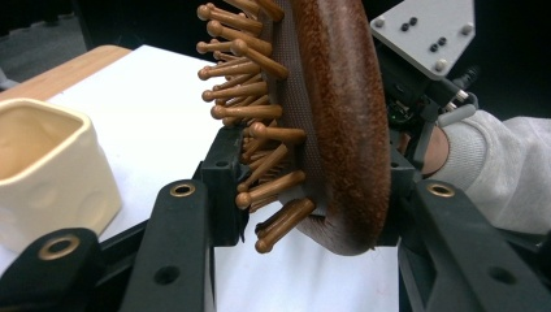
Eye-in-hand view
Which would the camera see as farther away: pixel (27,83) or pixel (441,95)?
pixel (27,83)
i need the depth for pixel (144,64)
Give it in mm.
508
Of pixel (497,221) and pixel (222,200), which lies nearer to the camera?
pixel (222,200)
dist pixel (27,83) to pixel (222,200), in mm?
554
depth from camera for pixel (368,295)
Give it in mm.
259
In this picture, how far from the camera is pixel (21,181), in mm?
175
